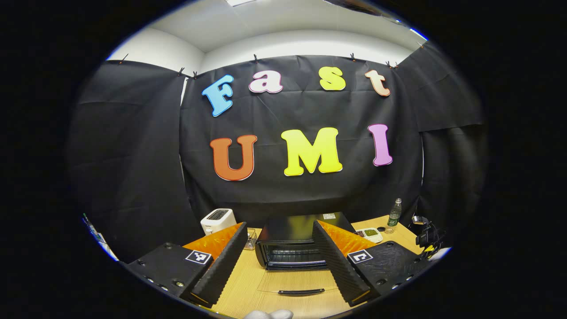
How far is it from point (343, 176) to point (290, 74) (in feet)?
2.48

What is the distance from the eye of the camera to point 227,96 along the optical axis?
29.69 inches

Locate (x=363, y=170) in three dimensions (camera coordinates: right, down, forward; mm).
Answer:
(444, 45, 670)

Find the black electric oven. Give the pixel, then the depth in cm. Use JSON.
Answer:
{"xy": [292, 241], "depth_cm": 33.9}

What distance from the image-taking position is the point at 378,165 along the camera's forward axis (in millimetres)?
661

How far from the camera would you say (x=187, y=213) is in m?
0.69

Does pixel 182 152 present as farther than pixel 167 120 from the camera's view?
Yes

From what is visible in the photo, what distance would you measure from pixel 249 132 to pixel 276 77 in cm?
43.6

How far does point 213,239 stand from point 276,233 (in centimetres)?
34.9

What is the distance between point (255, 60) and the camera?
2.372 ft

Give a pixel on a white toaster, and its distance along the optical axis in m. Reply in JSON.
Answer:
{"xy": [217, 220], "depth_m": 0.518}

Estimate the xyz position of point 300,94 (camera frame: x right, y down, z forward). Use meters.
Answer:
(0.111, -0.445, 0.718)

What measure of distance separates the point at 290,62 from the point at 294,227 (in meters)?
1.03

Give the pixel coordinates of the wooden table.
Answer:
[287, 279]

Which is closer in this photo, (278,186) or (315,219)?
(315,219)

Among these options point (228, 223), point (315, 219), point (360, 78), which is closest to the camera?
point (315, 219)

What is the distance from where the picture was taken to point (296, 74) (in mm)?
711

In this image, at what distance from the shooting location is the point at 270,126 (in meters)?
0.74

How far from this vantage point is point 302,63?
696 millimetres

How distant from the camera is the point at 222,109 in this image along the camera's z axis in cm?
75.8
